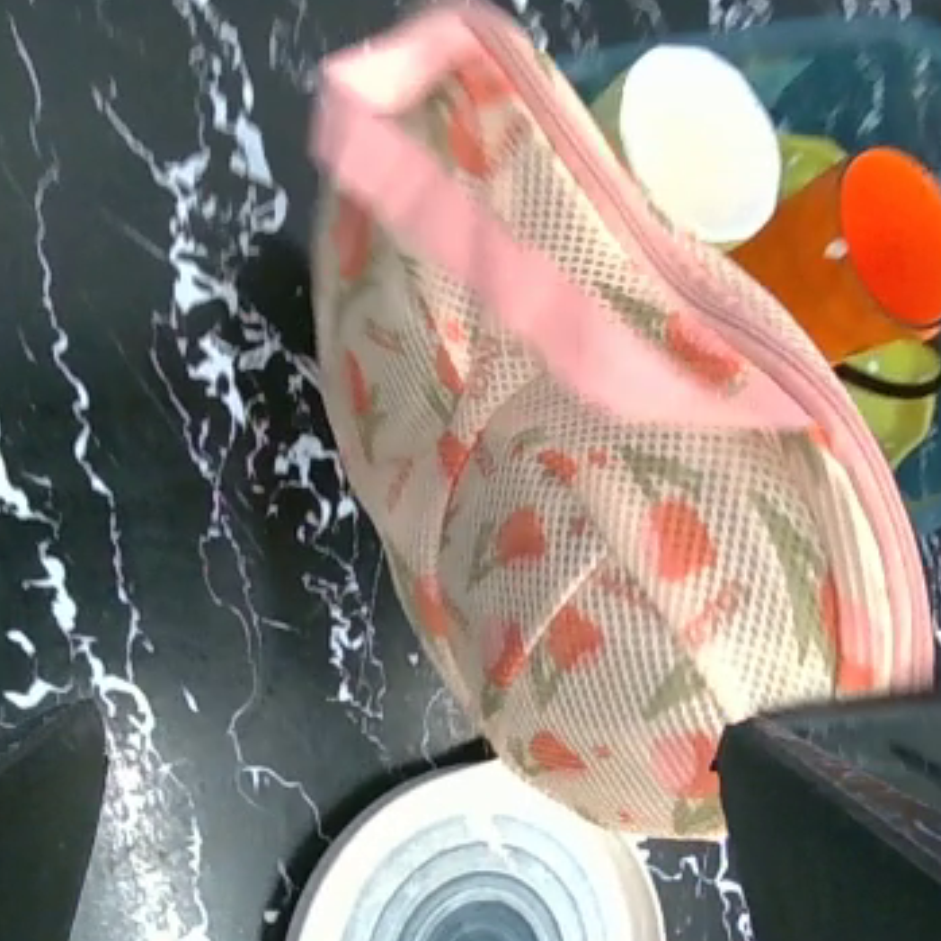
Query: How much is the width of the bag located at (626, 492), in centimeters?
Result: 14.8
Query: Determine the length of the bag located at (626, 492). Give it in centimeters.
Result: 20.9
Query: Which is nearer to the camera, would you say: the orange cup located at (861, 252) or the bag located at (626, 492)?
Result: bag
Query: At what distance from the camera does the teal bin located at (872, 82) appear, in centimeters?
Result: 57.6
